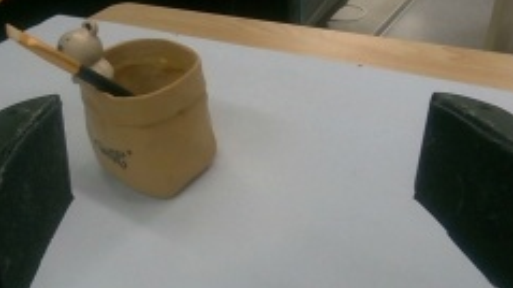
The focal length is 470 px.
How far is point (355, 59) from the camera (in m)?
0.450
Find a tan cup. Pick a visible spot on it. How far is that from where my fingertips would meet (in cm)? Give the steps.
Where the fingertips would meet: pixel (246, 162), depth ≈ 11.2 cm
Tan cup: pixel (155, 127), depth ≈ 26.3 cm
Forward = object depth − fingertip depth = 26.3 − 11.2 = 15.1 cm
Right of the fingertips ≈ -3.9 cm
Down from the fingertips ≈ -1.1 cm
Total distance = √(forward² + right² + down²) = √(15.1² + (-3.9)² + (-1.1)²) = 15.6 cm
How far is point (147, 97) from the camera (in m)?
0.250
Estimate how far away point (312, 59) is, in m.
0.418
